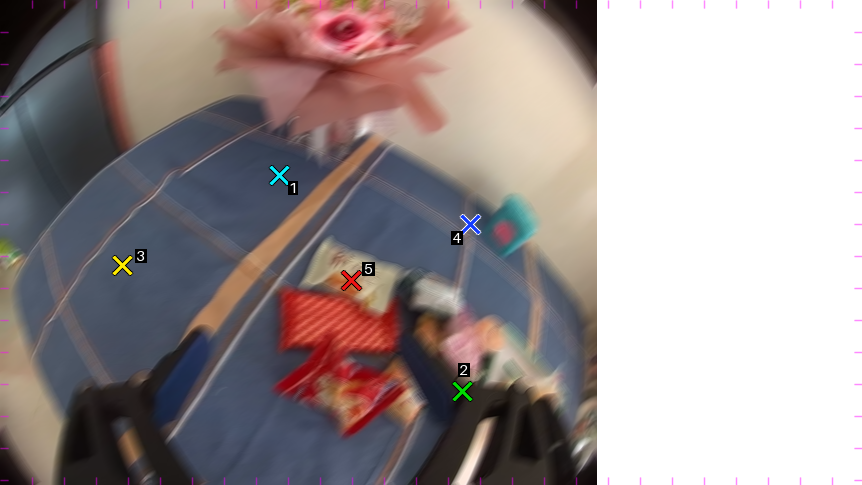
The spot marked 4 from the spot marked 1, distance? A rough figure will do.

As the crow flies, the spot marked 4 to the spot marked 1 is 34 cm.

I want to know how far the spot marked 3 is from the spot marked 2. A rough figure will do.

A string stretched from the spot marked 3 to the spot marked 2 would measure 32 cm.

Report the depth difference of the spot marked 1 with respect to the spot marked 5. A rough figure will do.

The front-to-back separation from the spot marked 5 back to the spot marked 1 is 11 cm.

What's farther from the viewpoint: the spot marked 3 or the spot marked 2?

Measured from the camera, the farther of the spot marked 3 and the spot marked 2 is the spot marked 3.

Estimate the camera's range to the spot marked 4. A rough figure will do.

The spot marked 4 sits 32 cm from the camera.

